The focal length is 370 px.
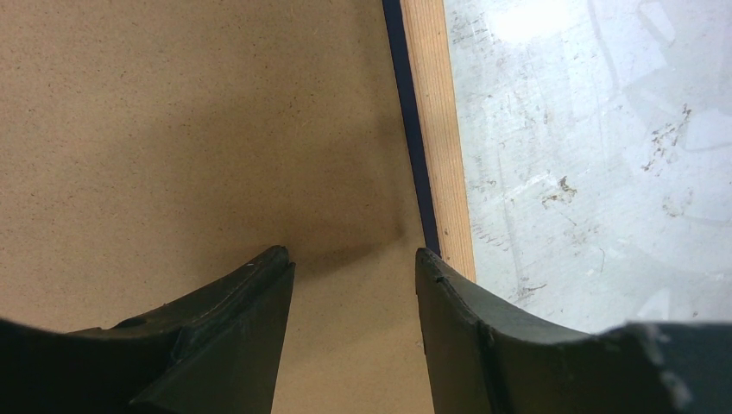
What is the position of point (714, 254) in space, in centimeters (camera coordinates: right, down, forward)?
(24.0, 2.9, 25.3)

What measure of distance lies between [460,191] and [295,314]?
0.09m

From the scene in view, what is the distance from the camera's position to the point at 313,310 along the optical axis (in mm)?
165

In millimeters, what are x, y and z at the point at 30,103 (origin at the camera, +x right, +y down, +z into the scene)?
(-98, -32, 109)

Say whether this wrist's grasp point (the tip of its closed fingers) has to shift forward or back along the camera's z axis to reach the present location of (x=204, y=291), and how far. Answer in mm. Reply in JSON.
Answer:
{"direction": "back", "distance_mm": 55}

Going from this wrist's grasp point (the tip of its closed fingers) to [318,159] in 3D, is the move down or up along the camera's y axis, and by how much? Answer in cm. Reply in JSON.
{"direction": "up", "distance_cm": 3.7}

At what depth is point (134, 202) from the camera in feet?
0.42

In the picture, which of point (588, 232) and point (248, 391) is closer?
point (248, 391)

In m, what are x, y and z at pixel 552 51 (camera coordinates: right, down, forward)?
(0.081, -0.069, 0.159)

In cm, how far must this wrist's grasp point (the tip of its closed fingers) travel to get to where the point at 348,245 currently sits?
0.9

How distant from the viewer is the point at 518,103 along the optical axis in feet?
0.54

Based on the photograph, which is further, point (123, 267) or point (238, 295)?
point (123, 267)

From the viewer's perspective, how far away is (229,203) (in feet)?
0.45

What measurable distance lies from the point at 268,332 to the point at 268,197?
50 millimetres

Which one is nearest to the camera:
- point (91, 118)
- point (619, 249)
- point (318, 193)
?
point (91, 118)

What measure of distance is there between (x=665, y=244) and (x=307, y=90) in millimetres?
242

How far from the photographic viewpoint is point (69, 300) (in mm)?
132

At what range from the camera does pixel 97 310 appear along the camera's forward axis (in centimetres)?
13.6

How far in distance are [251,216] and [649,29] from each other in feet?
0.64

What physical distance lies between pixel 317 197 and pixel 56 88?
0.09 metres

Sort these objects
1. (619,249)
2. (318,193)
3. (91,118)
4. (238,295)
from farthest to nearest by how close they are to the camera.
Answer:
(619,249) > (318,193) > (91,118) > (238,295)

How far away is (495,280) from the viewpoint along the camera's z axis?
199mm

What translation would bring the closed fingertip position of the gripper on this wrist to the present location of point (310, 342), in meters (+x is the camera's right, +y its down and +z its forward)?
(-0.019, 0.043, 0.021)

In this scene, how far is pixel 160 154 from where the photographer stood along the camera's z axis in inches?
4.88

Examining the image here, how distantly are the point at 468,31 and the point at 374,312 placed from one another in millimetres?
127

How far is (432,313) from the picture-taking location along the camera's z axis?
0.357ft

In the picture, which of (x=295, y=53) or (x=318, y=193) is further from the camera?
(x=318, y=193)
